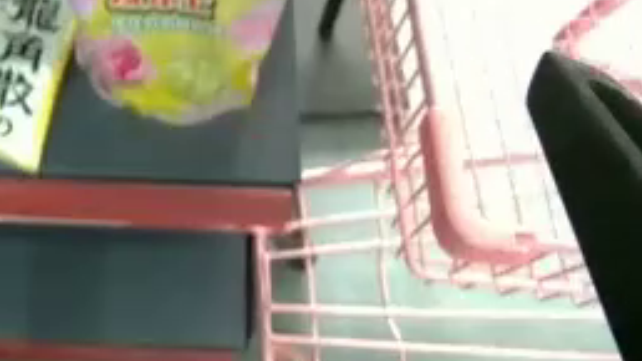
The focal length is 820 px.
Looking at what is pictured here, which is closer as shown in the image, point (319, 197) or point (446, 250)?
point (446, 250)

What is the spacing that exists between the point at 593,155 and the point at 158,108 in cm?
53.7

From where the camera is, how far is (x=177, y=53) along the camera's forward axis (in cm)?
57.9

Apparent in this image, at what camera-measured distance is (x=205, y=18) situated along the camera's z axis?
550mm

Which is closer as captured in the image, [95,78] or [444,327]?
[95,78]

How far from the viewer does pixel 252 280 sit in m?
1.04

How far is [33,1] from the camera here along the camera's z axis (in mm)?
633

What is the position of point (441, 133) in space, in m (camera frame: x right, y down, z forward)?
(0.061, -0.026, 0.454)

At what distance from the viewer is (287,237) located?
42.65 inches

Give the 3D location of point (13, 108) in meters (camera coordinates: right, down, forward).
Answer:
(-0.240, -0.055, 0.604)

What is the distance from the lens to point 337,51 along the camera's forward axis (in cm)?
127.4

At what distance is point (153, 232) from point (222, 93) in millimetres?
433

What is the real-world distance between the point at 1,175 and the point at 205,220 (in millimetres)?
168

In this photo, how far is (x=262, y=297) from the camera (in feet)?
3.29

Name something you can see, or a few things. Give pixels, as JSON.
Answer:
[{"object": "pink wire cart", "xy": [449, 178]}]

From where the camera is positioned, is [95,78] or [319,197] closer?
[95,78]

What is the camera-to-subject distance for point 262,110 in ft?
2.19

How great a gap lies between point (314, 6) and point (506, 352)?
56.7 centimetres
